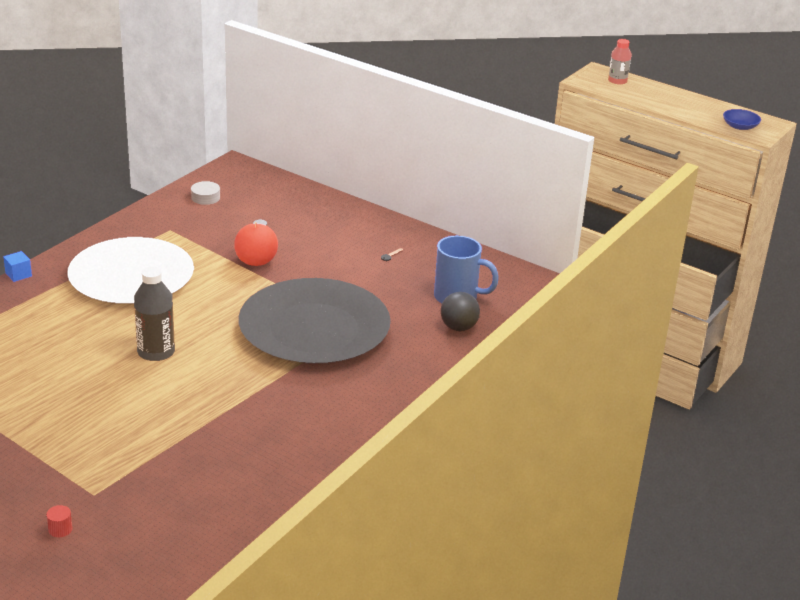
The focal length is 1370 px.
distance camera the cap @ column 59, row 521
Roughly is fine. 178 cm
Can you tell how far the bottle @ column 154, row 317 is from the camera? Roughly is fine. 208 cm
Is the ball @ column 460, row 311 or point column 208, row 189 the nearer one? The ball @ column 460, row 311
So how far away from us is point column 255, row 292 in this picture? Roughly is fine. 230 cm
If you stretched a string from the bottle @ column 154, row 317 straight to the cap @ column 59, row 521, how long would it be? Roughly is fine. 41 cm
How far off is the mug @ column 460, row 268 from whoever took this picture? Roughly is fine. 225 cm
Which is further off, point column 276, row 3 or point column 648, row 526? Point column 276, row 3
